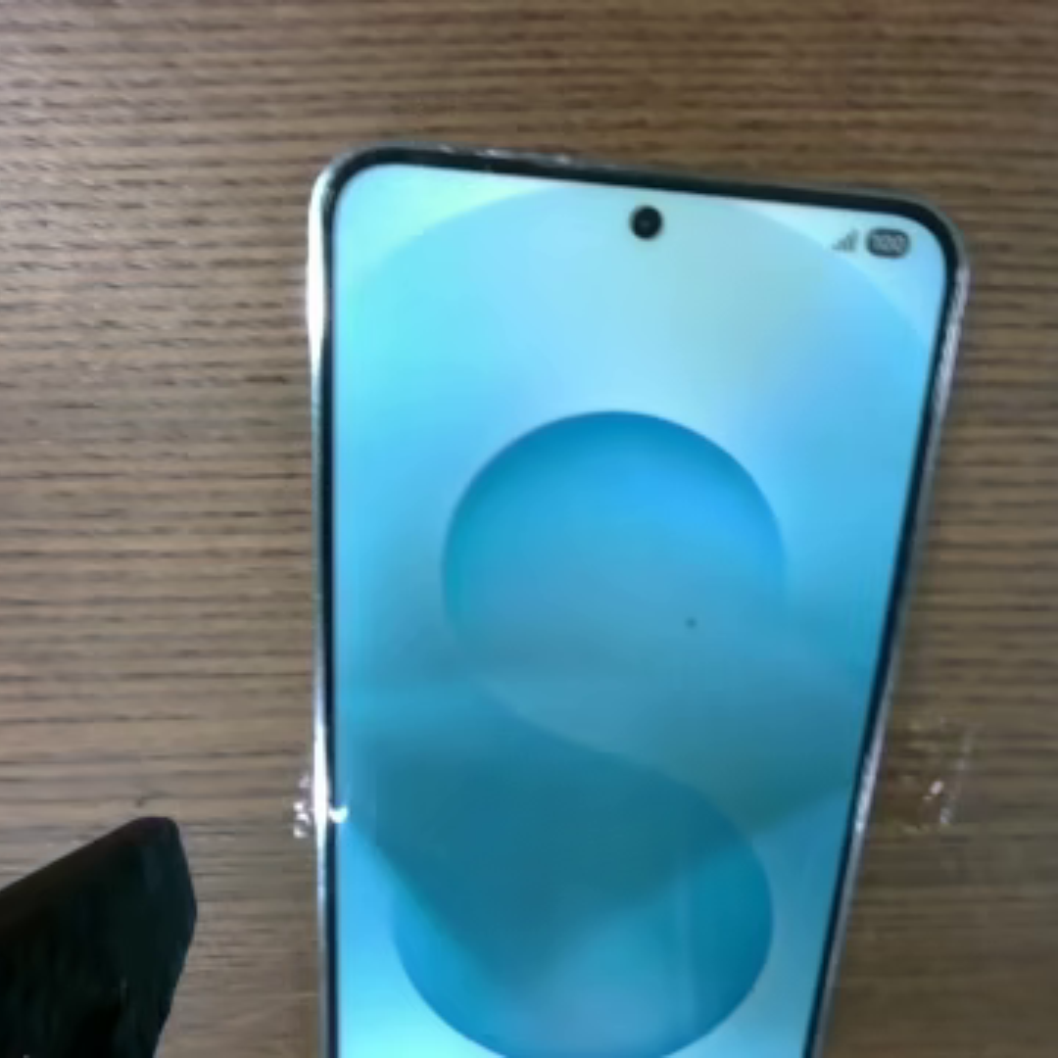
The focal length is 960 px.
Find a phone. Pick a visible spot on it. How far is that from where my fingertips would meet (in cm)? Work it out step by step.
Where the fingertips would meet: at (650, 868), depth ≈ 9.5 cm
Phone: at (636, 351), depth ≈ 10.9 cm
Ahead = object depth - fingertip depth = 10.9 - 9.5 = 1.4 cm
Right of the fingertips ≈ -0.2 cm
Down from the fingertips ≈ -5.4 cm
Distance = √(ahead² + right² + down²) = √(1.4² + (-0.2)² + (-5.4)²) = 5.6 cm
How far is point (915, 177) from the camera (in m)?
0.114
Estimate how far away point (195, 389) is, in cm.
11.6
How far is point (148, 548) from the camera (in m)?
0.122
